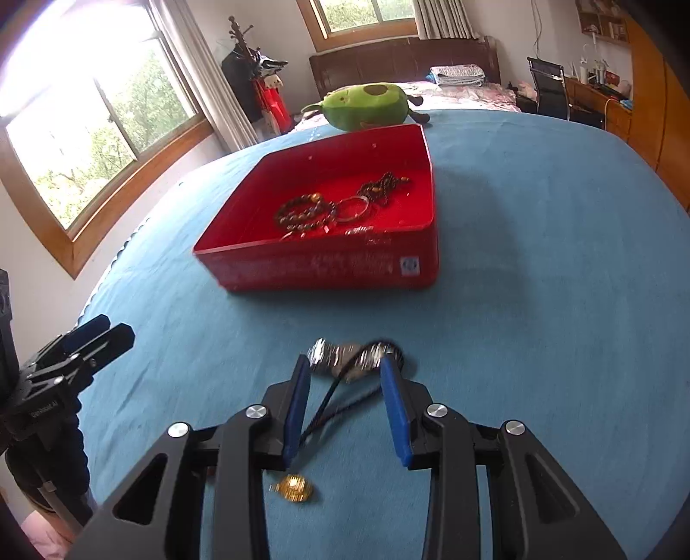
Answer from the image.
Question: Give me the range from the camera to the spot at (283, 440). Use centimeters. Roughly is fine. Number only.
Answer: 7

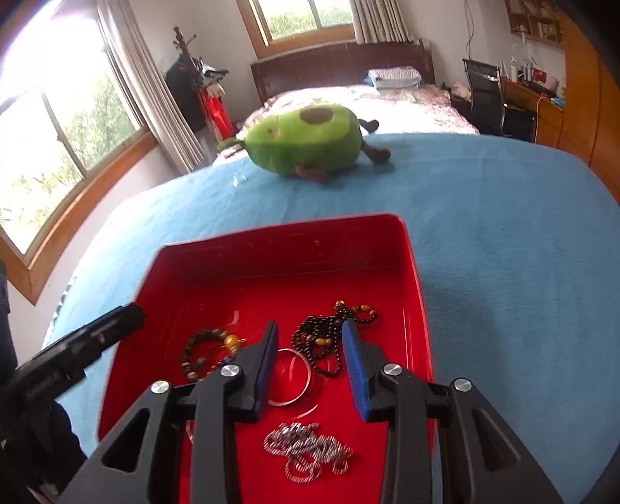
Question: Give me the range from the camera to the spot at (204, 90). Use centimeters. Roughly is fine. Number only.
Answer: 154

